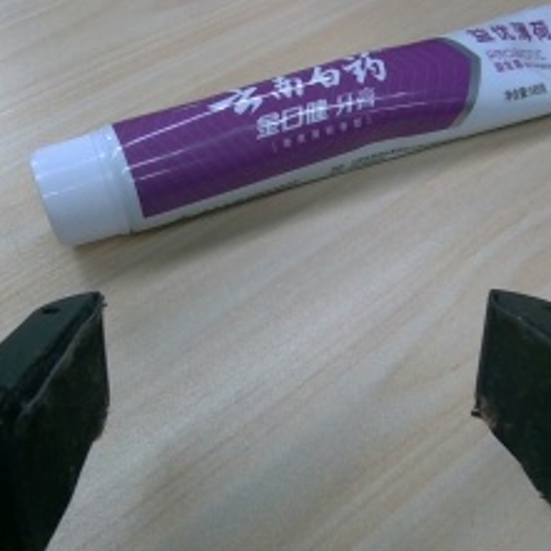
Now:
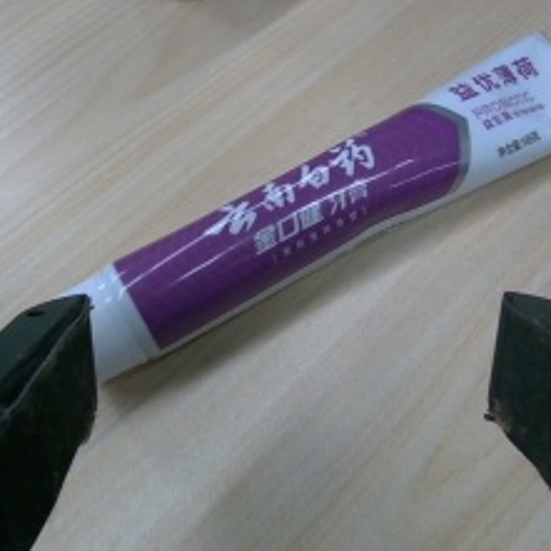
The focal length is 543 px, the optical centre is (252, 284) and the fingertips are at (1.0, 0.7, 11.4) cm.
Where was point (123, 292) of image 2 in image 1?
[118, 152]
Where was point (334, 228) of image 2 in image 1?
[337, 131]
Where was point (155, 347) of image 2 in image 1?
[141, 216]
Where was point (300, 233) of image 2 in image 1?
[303, 127]
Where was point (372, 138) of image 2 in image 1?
[387, 55]
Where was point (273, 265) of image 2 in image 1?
[271, 155]
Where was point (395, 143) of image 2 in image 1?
[408, 64]
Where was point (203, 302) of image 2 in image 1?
[198, 178]
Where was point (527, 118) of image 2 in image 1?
[536, 71]
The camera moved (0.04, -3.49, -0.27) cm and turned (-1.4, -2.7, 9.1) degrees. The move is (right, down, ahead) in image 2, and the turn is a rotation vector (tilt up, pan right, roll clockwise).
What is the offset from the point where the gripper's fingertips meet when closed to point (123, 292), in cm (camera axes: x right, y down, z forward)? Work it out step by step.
Same point in image 1: (118, 152)
Lens distortion: small
Corrected for the turn = (118, 152) rotated by (1.4, 2.7, -9.1) degrees = (124, 160)
Shift in y = 160 - 292 = -132 px
Pixels from centre = 160 - 284 = -124 px
Depth = (focal length * move down - pixels from centre * move ahead) / shift = (543 * (-3.49) - (-124) * (-0.27)) / (-132) = (-1895.07 - 33.48) / (-132) = -1928.55 / (-132) = 14.6 cm
Right of the camera = (x - centre x) * depth / focal length = (123 - 252) * 14.6 / 543 = -3.5 cm
Down from the camera = (y - centre y) * depth / focal length = (292 - 284) * 14.6 / 543 = 0.2 cm
From the fingertips = (right, down, depth) - fingertips = (-3.5, 0.2, 14.6) - (1.0, 0.7, 11.4) = (-4.5, -0.5, 3.2) cm
If I closed now, would that point be between the fingertips? no
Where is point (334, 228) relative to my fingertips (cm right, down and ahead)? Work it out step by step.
Same point in image 1: (337, 131)
Lens distortion: small
Corrected for the turn = (337, 131) rotated by (1.4, 2.7, -9.1) degrees = (337, 102)
Shift in y = 102 - 228 = -126 px
Pixels from centre = 102 - 284 = -182 px
Depth = (focal length * move down - pixels from centre * move ahead) / shift = (543 * (-3.49) - (-182) * (-0.27)) / (-126) = (-1895.07 - 49.14) / (-126) = -1944.21 / (-126) = 15.4 cm
Right of the camera = (x - centre x) * depth / focal length = (334 - 252) * 15.4 / 543 = 2.3 cm
Down from the camera = (y - centre y) * depth / focal length = (228 - 284) * 15.4 / 543 = -1.6 cm
From the fingertips = (right, down, depth) - fingertips = (2.3, -1.6, 15.4) - (1.0, 0.7, 11.4) = (1.3, -2.3, 4.0) cm
If I closed now, would that point be between the fingertips? no
